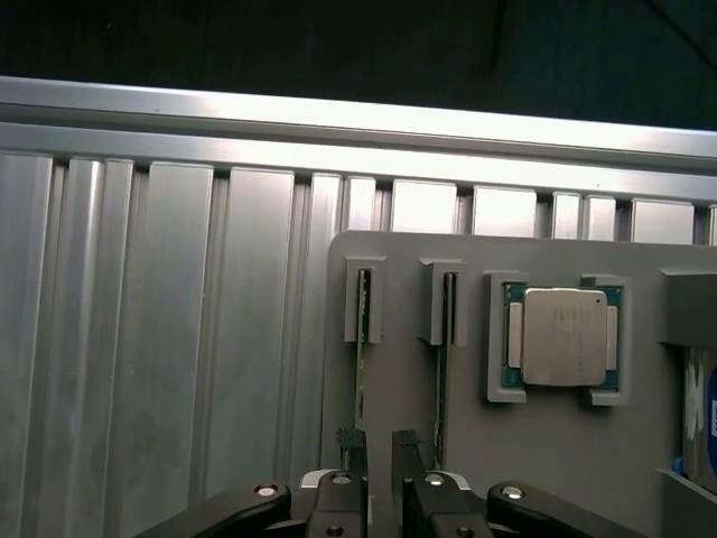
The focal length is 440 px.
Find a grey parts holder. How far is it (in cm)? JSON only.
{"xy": [590, 454], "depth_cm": 20.6}
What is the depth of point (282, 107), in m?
0.22
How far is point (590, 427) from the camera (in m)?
0.21
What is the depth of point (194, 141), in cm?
21.6
